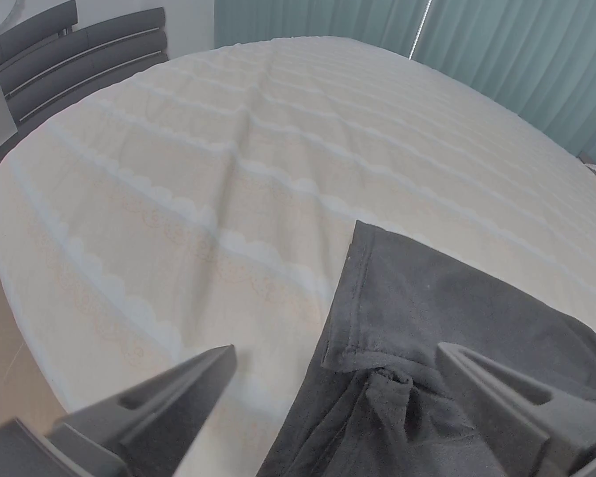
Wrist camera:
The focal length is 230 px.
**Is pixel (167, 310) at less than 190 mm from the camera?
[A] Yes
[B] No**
[A]

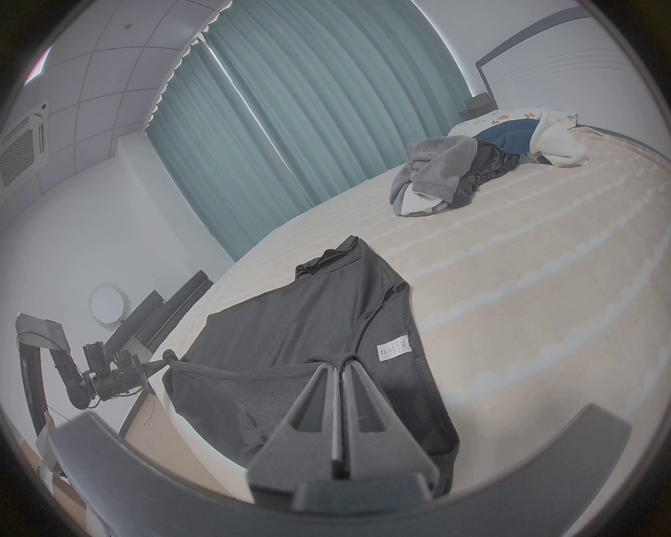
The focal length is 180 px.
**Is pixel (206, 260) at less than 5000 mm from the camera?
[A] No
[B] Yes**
[B]

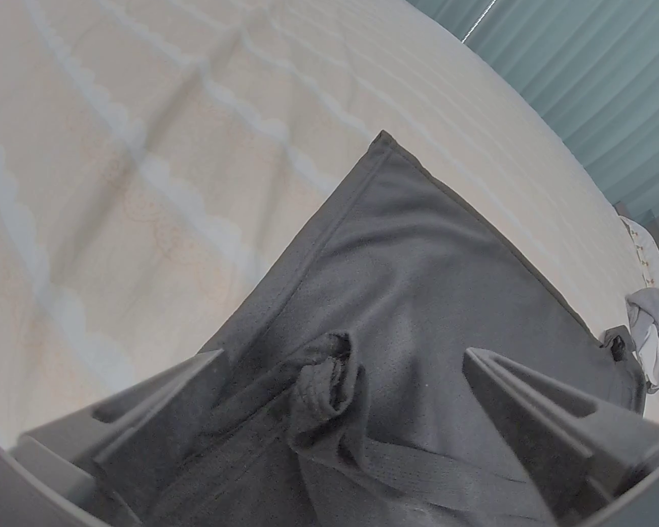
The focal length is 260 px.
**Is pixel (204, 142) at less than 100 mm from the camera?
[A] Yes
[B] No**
[B]

